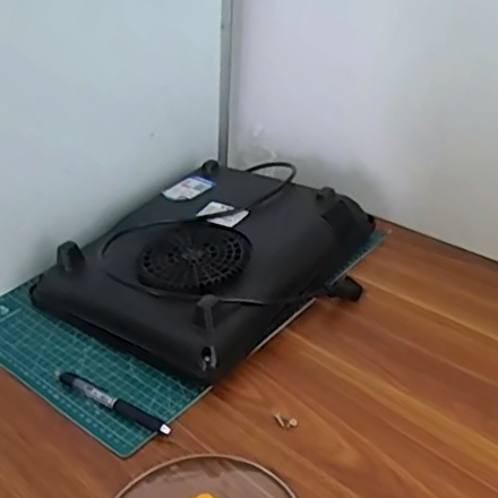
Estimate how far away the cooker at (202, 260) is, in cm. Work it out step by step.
Edge pixels: (31, 293), (373, 218)
Actual span across the line of sight ~ 41.5 cm
Span in the image = sqrt((373 - 31)**2 + (293 - 218)**2) = 350 px
Focal length ~ 650 px
Depth = focal length * actual span / span in the image = 650 * 41.5 / 350 = 77.1 cm
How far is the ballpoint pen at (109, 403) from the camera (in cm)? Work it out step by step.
Edge pixels: (57, 374), (169, 433)
Actual span across the line of sight ~ 12.2 cm
Span in the image = sqrt((169 - 57)**2 + (433 - 374)**2) = 127 px
Depth = focal length * actual span / span in the image = 650 * 12.2 / 127 = 62.4 cm
